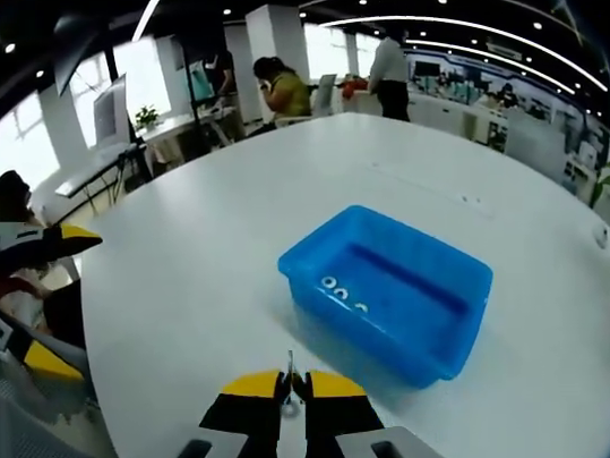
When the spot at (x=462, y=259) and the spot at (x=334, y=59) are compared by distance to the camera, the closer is the spot at (x=462, y=259).
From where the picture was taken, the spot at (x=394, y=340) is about 0.139 meters away.
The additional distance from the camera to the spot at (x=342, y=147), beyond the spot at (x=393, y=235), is 0.360 meters.
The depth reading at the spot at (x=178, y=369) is 0.169 meters.
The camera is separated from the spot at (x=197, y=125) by 1.536 meters.
